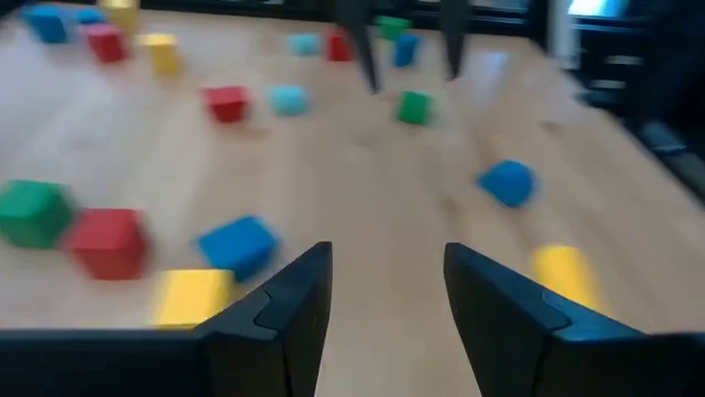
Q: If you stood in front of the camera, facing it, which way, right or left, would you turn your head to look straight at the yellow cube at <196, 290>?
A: Right.
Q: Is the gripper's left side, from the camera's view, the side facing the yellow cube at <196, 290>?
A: Yes.
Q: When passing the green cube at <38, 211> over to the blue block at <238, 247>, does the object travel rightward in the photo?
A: Yes.
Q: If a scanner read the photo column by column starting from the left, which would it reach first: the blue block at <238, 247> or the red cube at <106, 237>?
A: The red cube.
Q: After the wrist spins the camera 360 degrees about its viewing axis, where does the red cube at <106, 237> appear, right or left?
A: Left.
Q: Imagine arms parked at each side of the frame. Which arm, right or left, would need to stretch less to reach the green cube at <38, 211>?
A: Left.
